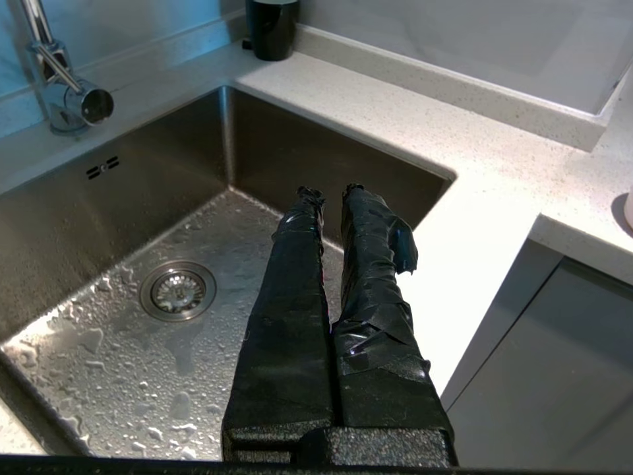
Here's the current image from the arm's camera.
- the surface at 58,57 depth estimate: 484 millimetres
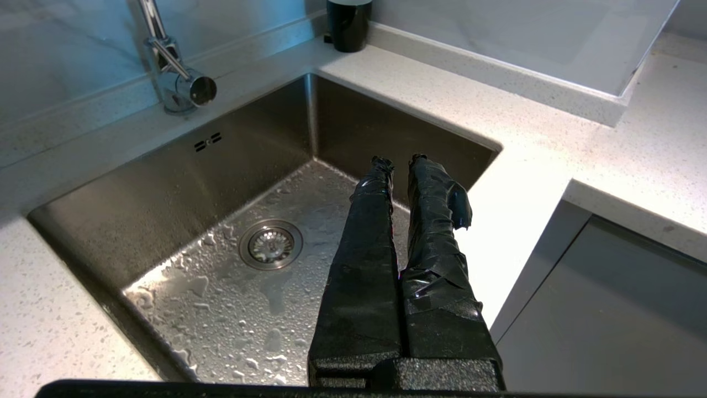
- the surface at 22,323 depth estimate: 333 millimetres
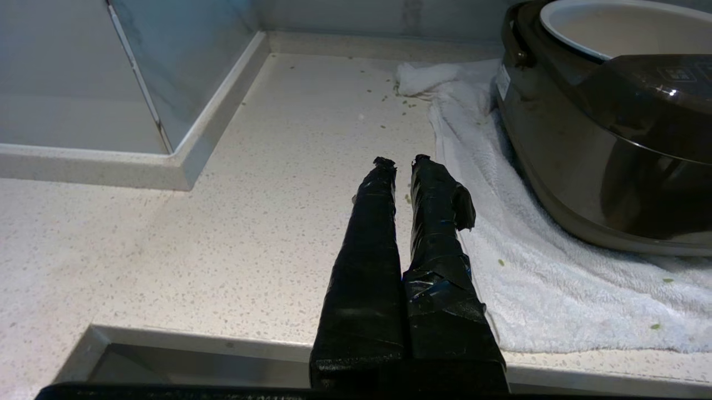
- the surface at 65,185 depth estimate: 438 millimetres
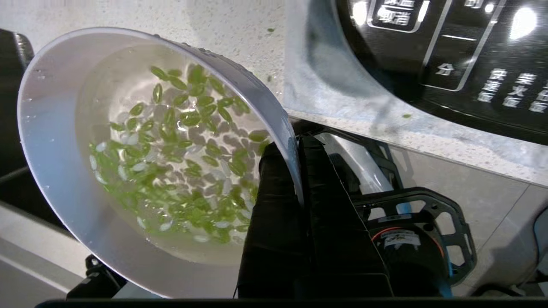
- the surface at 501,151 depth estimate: 306 millimetres
